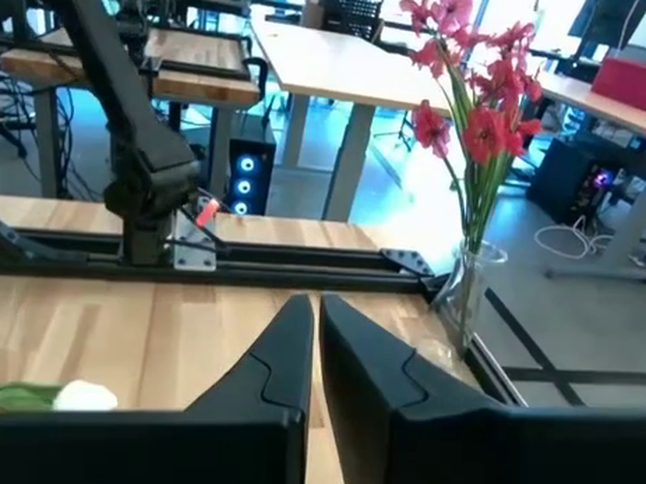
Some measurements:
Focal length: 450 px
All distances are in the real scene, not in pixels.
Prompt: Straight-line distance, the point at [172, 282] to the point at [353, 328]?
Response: 19.0 in.

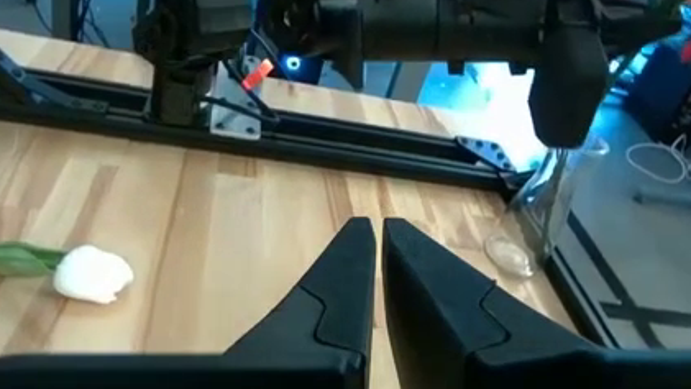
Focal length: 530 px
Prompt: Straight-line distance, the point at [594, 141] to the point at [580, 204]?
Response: 82.2 in.

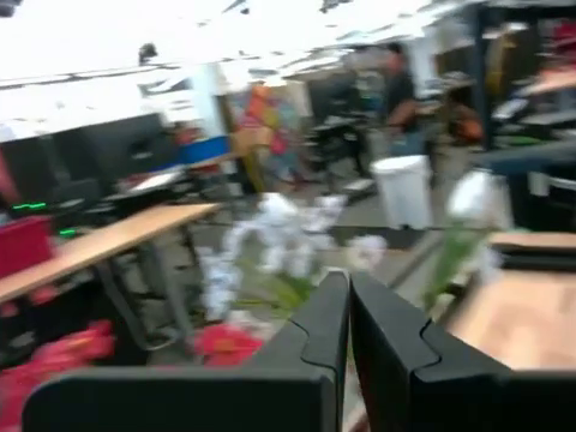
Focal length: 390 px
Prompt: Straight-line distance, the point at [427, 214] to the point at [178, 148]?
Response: 88.4 in.

